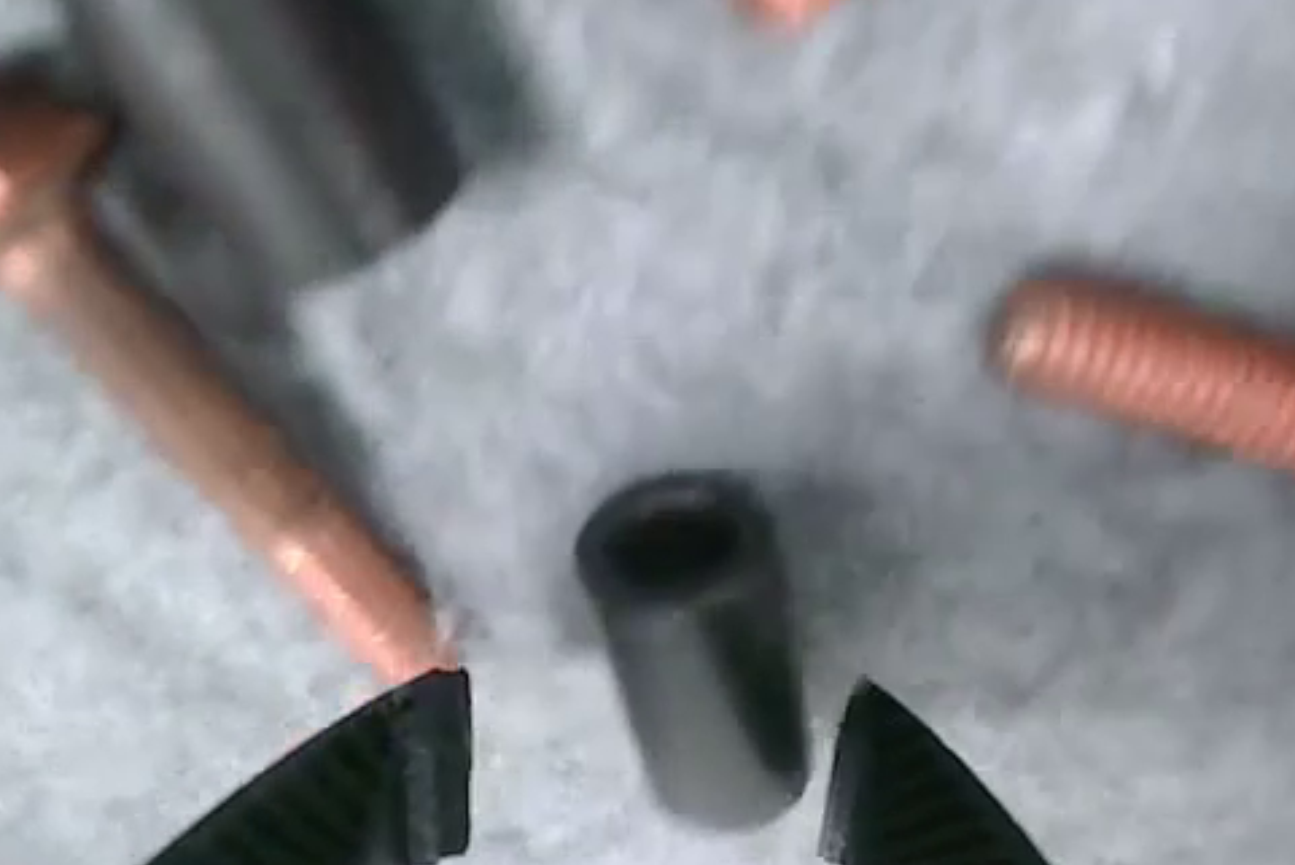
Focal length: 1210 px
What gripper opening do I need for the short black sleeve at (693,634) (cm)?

1.7

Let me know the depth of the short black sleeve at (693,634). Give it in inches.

4.1

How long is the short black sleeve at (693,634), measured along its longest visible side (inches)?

1.5

